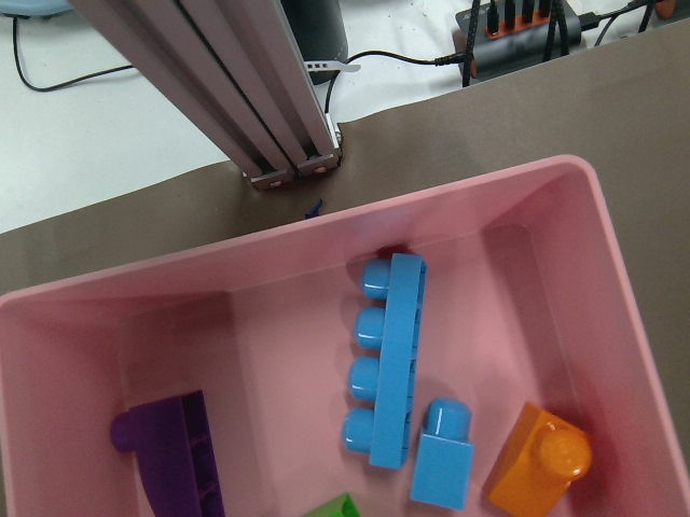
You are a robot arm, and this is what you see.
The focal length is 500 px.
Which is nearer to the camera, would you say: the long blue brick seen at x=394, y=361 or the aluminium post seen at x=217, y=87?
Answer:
the aluminium post
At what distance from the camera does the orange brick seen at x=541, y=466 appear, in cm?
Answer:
26.9 cm
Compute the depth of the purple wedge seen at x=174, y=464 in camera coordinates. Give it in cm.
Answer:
31.1 cm
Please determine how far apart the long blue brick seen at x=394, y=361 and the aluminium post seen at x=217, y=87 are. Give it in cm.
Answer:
18.4 cm
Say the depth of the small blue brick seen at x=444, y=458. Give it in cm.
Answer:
29.5 cm
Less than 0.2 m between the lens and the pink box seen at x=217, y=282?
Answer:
no
